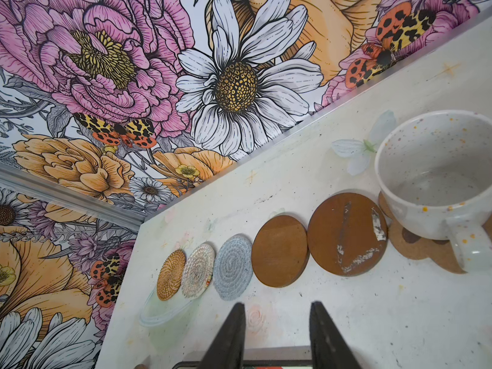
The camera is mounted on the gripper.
**How far am I from the speckled mug near (441, 178), measured at the fingertips? Give it in centimeters.**
24.7 cm

**Which direction, left or right, aligns the end effector with the paw-shaped coaster near (435, 252)?**
right

**How far is the paw-shaped coaster near (435, 252) in front of your fingers, counting only the gripper's forward direction? Give it in centimeters.**
10.8 cm

